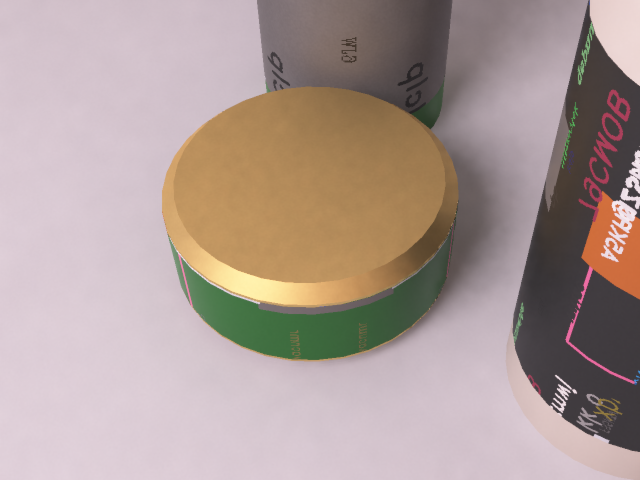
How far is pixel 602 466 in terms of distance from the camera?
22.2 cm

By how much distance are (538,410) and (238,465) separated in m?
0.080

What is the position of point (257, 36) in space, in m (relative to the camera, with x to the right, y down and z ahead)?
(-0.025, -0.081, 0.346)

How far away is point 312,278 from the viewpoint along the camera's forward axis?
22.3 cm

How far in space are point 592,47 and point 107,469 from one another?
15.9 cm

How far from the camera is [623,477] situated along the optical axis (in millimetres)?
222

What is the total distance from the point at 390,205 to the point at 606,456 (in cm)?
8.5

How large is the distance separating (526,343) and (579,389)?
0.020m

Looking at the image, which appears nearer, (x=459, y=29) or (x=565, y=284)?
(x=565, y=284)

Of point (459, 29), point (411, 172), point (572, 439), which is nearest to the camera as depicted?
point (572, 439)

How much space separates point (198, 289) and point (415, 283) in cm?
5.9

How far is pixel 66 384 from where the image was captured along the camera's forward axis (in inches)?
9.68

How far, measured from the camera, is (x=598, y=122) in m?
0.158

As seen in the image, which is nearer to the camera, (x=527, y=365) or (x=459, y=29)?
(x=527, y=365)

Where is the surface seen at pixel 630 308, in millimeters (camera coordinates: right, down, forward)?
(63, 14, 176)

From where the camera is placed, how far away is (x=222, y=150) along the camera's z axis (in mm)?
255

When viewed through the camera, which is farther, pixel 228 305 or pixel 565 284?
pixel 228 305

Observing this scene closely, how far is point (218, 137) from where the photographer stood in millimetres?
258

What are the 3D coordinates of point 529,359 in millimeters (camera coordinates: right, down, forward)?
(53, 30, 221)

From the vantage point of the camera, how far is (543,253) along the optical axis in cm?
19.7

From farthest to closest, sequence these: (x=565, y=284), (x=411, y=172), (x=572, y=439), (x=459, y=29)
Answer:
1. (x=459, y=29)
2. (x=411, y=172)
3. (x=572, y=439)
4. (x=565, y=284)

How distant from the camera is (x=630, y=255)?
0.547ft
